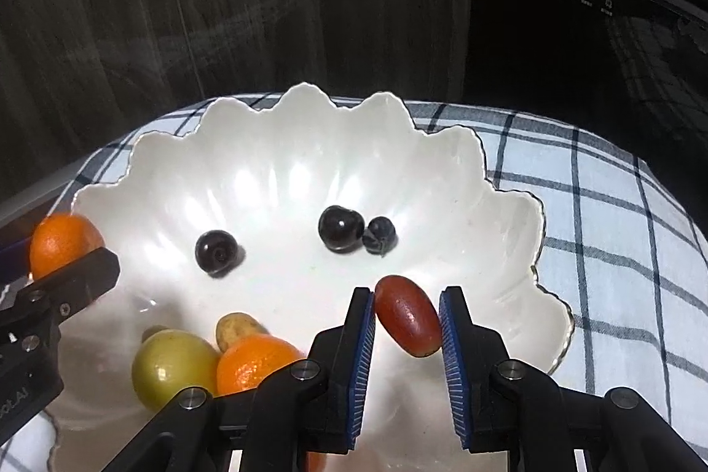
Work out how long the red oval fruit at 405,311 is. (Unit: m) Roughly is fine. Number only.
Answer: 0.03
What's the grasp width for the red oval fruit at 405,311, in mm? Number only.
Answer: 17
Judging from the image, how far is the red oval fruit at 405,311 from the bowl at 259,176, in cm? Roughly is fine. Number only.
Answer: 18
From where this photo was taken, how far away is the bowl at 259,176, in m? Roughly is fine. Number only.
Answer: 0.26
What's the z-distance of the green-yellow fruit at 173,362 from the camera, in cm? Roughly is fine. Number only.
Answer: 13
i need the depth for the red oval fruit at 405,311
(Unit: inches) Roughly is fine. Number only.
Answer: 4
